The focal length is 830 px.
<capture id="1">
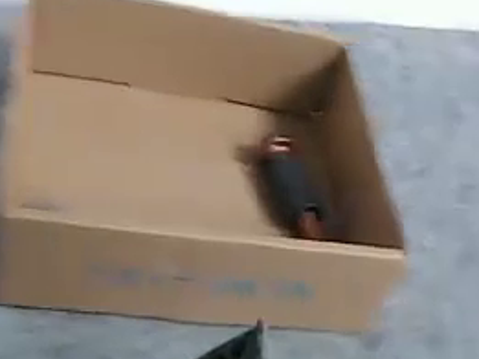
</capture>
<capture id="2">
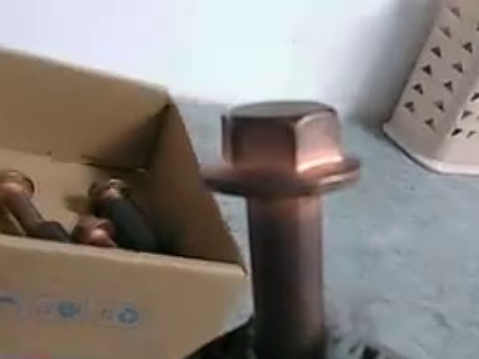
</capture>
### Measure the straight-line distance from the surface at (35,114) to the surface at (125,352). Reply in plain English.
In the real scene, the surface at (35,114) and the surface at (125,352) are separated by 14.9 cm, point to point.

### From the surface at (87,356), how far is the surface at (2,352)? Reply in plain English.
A straight line from the surface at (87,356) to the surface at (2,352) would be 3.0 cm long.

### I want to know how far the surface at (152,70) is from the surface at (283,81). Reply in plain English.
The Euclidean distance from the surface at (152,70) to the surface at (283,81) measures 10.6 cm.

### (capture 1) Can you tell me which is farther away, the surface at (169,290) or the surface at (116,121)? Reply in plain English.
Between the surface at (169,290) and the surface at (116,121), the object deeper in the scene is the surface at (116,121).

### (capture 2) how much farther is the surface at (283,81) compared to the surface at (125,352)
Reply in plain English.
The distance from the camera to the surface at (283,81) exceeds that to the surface at (125,352) by 28.8 cm.

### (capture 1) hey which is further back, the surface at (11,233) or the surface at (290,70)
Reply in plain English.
In terms of distance to the camera, between the surface at (11,233) and the surface at (290,70) the larger belongs to the surface at (290,70).

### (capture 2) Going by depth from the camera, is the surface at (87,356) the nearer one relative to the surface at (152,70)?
Yes.

